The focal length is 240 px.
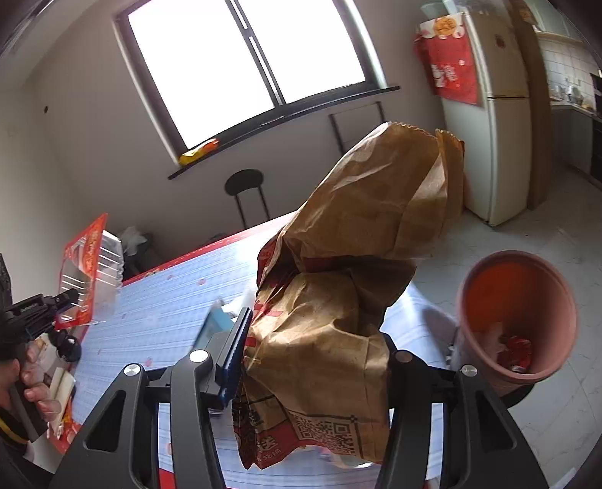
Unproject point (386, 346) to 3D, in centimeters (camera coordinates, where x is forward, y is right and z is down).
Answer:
(7.6, 3.1, 3.7)

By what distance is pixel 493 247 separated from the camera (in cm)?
108.7

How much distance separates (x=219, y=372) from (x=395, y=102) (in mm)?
1655

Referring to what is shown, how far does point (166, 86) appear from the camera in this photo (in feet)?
3.432

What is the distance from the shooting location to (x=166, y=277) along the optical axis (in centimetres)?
67.4

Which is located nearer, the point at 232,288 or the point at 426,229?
the point at 426,229

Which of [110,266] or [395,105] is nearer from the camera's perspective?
[110,266]

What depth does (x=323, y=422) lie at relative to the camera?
0.068 meters

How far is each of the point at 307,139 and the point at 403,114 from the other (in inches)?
27.14

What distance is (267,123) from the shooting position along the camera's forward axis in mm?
1209

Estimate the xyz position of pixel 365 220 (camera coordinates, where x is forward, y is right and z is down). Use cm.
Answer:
(8.7, 2.5, -0.9)

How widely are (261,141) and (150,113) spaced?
2.399 feet

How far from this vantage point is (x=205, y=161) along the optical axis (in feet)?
4.112

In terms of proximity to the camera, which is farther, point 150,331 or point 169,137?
point 169,137

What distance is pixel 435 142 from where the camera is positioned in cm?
7.5

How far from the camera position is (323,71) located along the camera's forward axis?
4.031 feet

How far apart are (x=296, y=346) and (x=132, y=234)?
4.984 feet

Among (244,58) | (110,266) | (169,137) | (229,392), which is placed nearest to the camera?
(229,392)

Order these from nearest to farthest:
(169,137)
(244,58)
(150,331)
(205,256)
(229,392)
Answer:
1. (229,392)
2. (150,331)
3. (205,256)
4. (244,58)
5. (169,137)

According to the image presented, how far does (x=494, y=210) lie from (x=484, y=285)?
118.8cm

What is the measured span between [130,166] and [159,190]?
272mm

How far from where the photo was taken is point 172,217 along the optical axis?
4.523 feet

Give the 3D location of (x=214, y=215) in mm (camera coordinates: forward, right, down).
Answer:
(1444, -559, -189)
